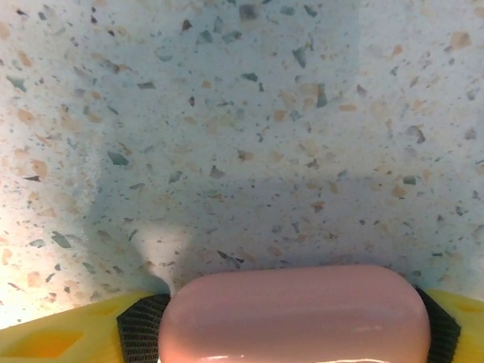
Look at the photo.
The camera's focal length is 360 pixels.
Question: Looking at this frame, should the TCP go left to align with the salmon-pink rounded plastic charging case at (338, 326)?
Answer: no

